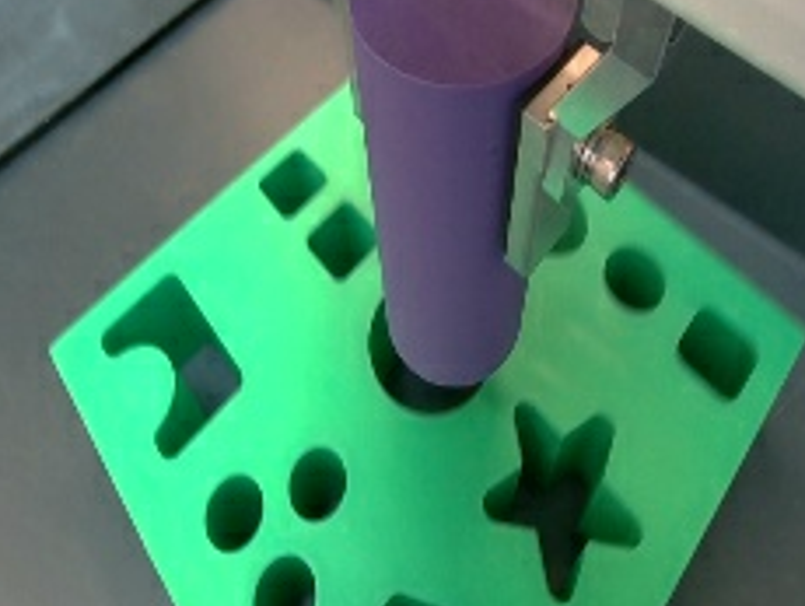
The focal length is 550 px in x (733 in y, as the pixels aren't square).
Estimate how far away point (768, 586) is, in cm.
22.6
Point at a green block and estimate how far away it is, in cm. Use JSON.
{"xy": [295, 516], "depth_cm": 19.8}
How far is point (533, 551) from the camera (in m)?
0.189
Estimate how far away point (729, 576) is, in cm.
22.9
